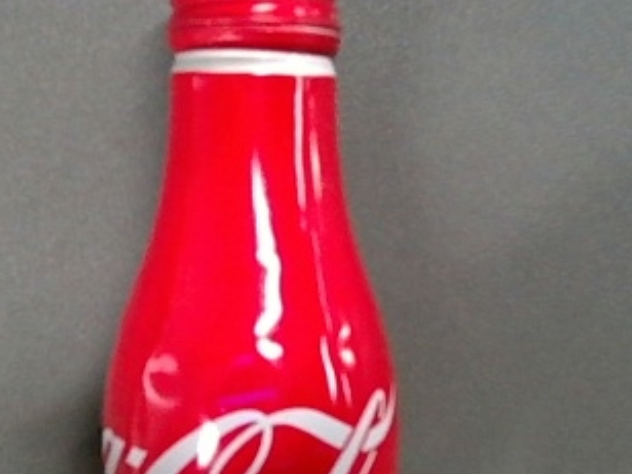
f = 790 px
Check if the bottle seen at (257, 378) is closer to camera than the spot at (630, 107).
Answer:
Yes.
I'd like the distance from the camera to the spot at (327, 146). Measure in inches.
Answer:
5.0 in.
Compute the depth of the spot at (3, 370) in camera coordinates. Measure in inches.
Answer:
6.1 in.
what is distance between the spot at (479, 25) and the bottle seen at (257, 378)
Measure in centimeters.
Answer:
8.8 cm.
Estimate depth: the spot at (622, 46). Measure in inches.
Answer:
6.5 in.
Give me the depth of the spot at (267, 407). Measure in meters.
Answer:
0.114 m.
